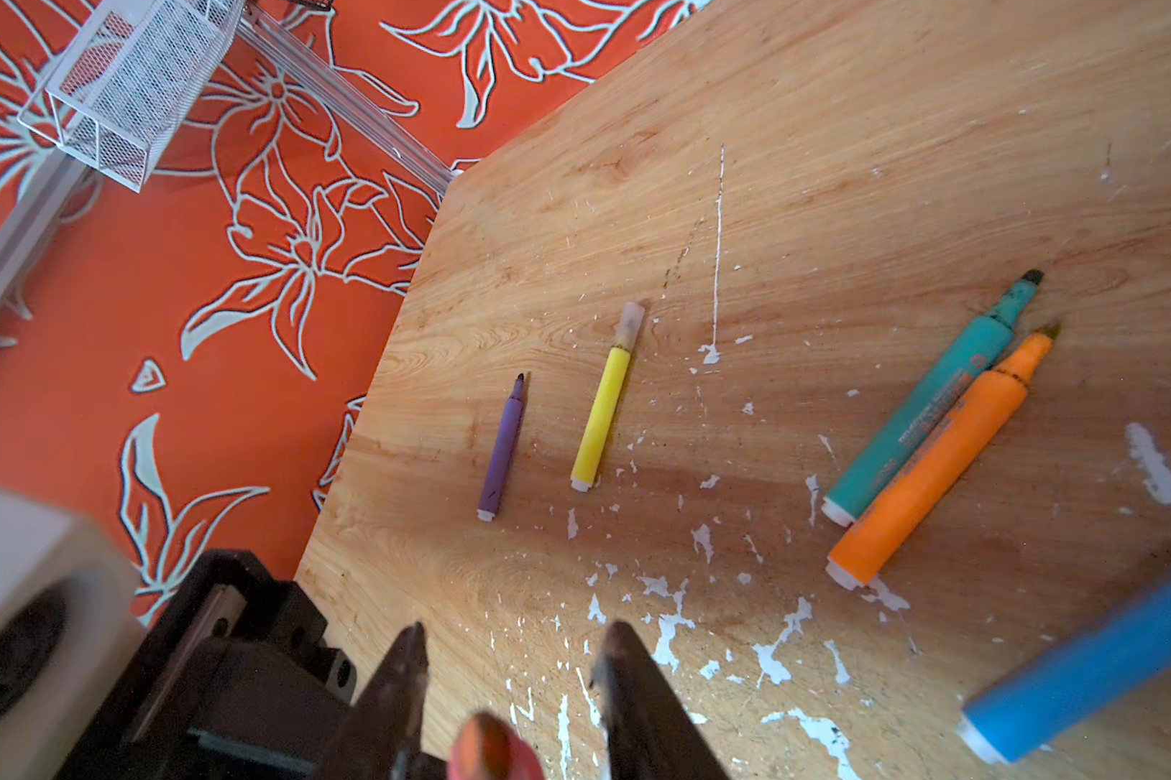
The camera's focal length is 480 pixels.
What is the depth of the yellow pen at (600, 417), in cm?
33.1
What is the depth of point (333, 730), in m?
0.11
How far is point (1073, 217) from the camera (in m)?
0.20
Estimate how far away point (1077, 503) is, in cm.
16.8
